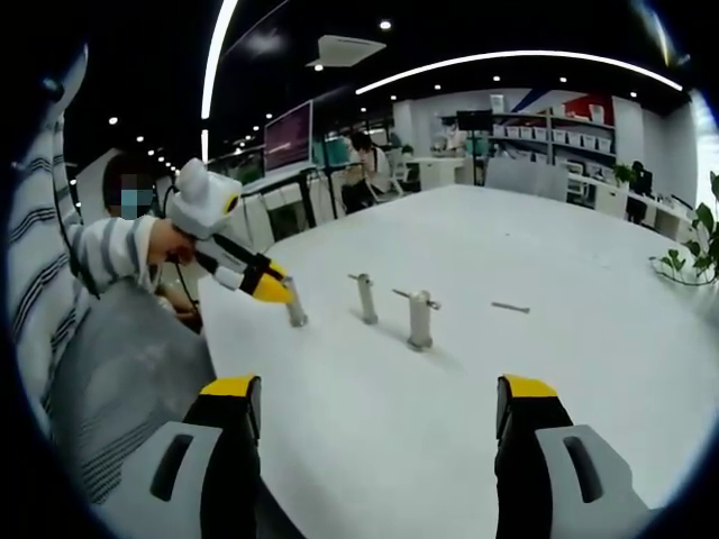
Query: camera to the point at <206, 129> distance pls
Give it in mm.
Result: The depth is 3408 millimeters.
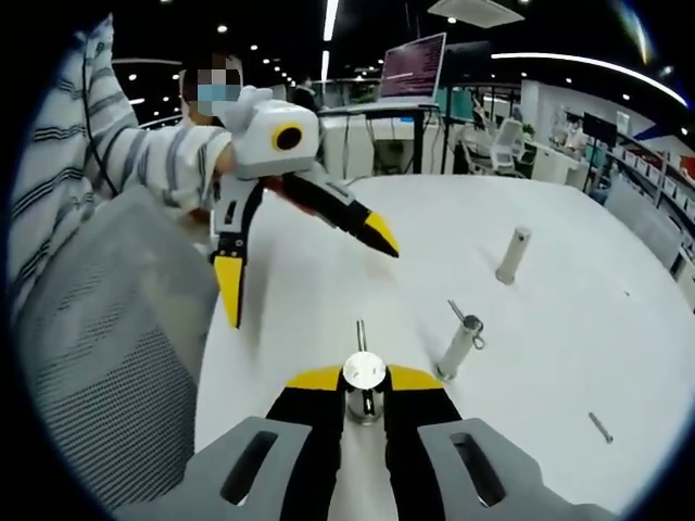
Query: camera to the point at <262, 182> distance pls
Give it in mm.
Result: The depth is 187 millimeters.
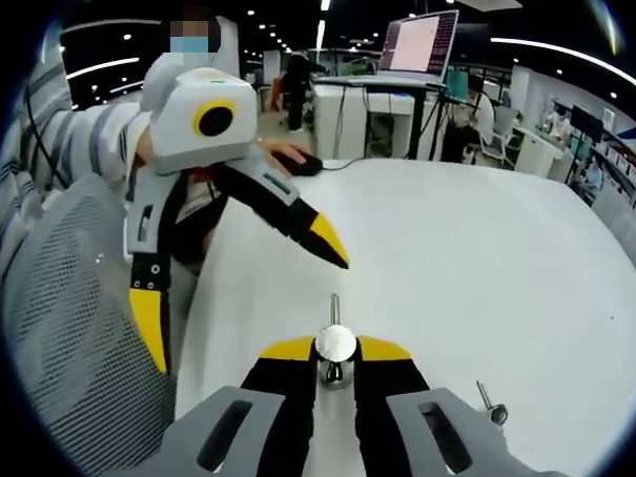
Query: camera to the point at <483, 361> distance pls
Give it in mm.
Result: The depth is 126 millimeters.
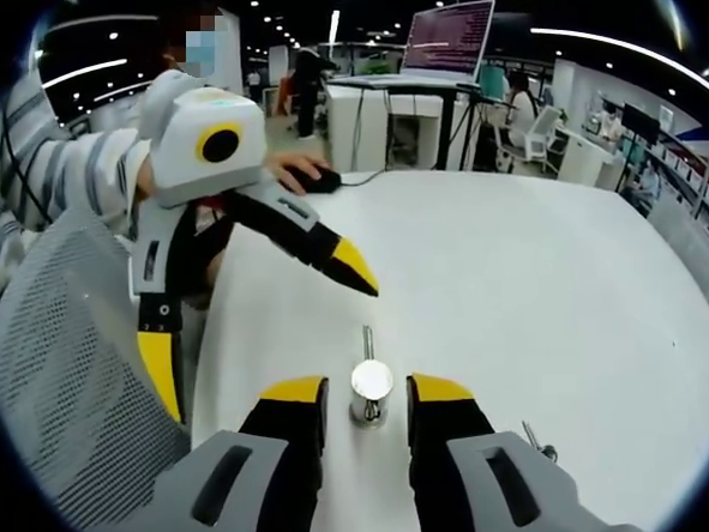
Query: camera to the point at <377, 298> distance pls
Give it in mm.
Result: The depth is 221 millimeters.
